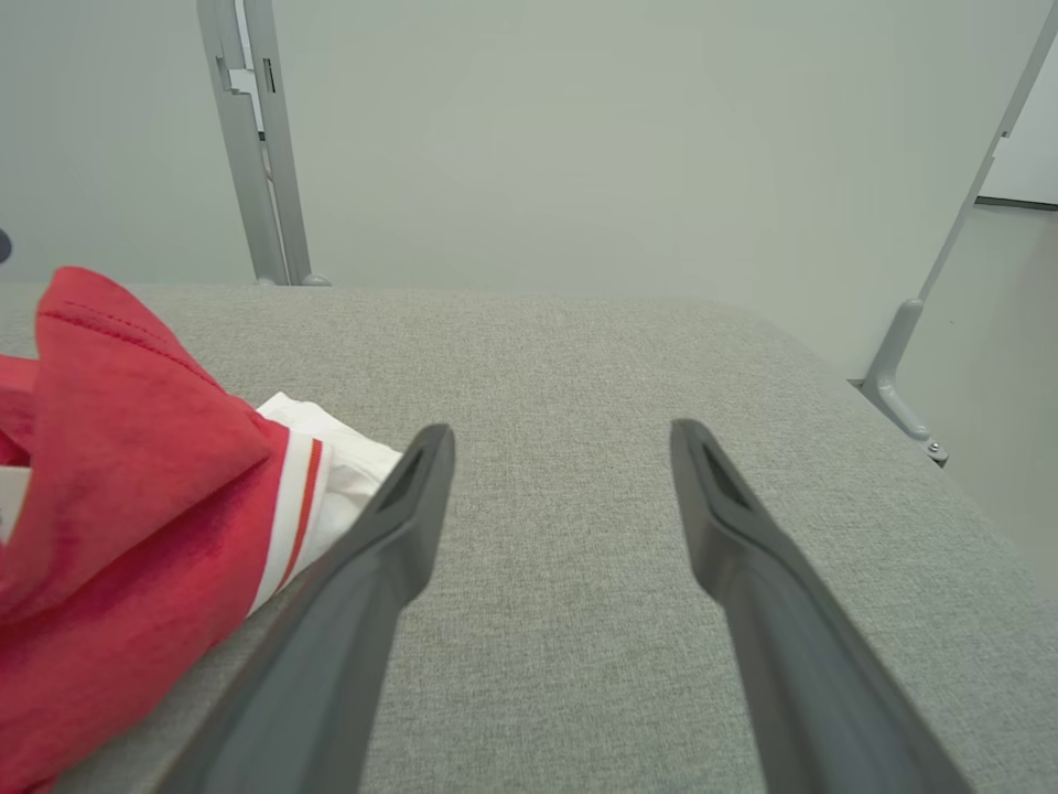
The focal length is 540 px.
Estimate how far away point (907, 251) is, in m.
0.860
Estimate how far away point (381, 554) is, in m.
0.078
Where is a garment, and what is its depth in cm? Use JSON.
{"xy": [60, 560], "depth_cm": 13.2}
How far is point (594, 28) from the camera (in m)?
0.636
